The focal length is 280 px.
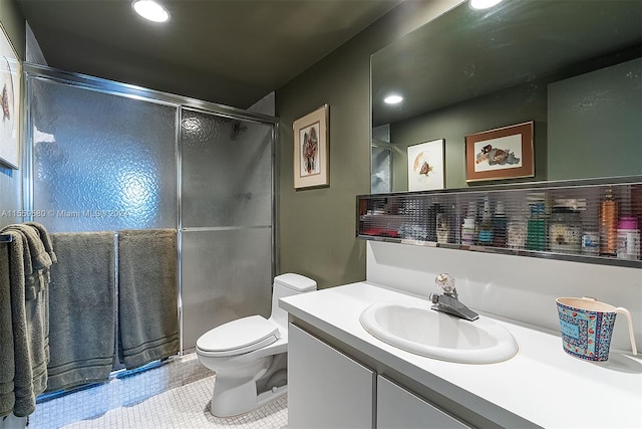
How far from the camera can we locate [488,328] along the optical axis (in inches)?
36.4

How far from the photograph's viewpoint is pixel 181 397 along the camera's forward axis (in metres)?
1.78

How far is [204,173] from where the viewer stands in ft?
7.04

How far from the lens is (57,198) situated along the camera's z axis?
1635mm

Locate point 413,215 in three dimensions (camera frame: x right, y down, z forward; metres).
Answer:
(0.44, 0.00, 1.32)

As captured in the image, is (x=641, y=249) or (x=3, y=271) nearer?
(x=641, y=249)

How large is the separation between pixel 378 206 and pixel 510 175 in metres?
0.61

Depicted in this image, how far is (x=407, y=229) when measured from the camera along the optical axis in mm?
1334

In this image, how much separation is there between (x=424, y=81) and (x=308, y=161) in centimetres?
99

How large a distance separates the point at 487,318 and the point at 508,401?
50 centimetres

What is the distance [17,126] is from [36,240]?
2.32ft

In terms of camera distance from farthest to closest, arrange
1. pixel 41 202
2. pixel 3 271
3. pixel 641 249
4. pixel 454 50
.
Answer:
pixel 41 202
pixel 454 50
pixel 3 271
pixel 641 249

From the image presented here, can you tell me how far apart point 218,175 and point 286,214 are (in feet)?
2.09

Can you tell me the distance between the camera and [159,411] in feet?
5.41

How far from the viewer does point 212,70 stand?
2.19 metres

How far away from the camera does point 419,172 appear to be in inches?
52.9

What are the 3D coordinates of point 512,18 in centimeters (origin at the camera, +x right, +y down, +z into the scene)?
(73, -75, 107)

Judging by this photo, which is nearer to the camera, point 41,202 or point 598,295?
point 598,295

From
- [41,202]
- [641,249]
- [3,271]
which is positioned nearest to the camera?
[641,249]

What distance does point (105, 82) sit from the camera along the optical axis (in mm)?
1767

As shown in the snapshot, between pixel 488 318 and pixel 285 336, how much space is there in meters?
1.20

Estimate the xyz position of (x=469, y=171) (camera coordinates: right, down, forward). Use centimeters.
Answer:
(62, -18, 116)

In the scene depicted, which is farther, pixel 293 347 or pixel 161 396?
pixel 161 396
